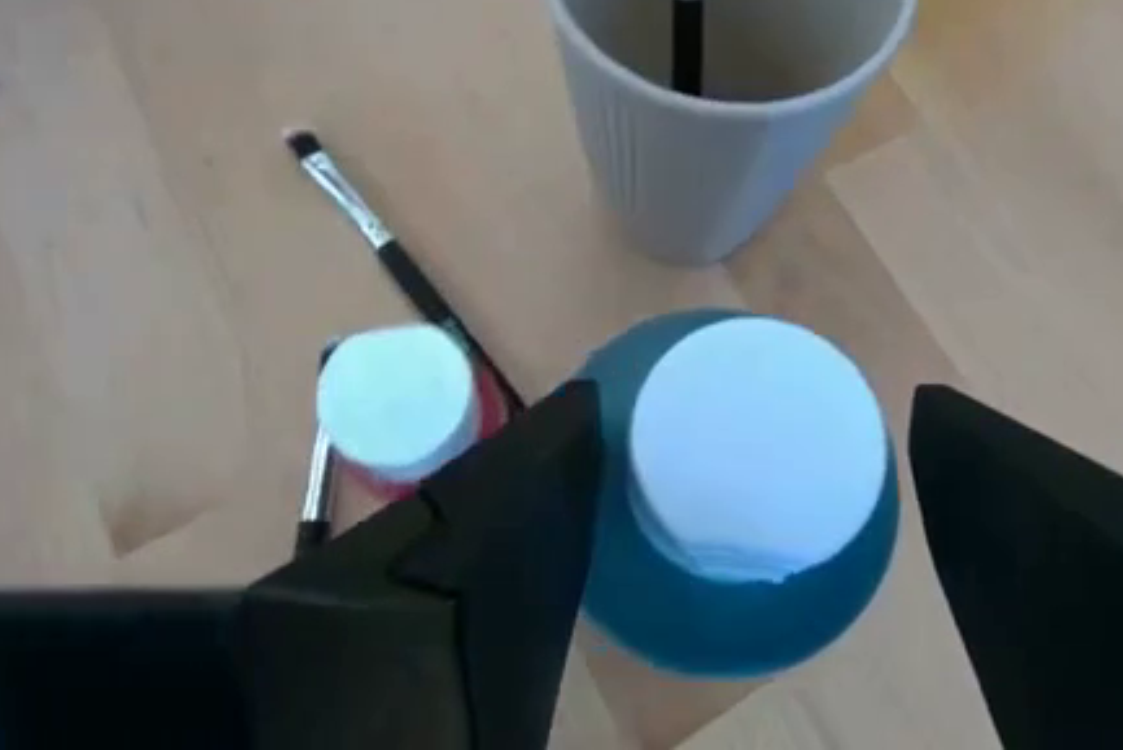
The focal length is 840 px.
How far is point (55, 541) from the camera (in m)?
0.222
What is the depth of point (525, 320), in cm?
25.9
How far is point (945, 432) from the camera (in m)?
0.095
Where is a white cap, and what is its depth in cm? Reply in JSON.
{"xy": [398, 411], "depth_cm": 14.6}
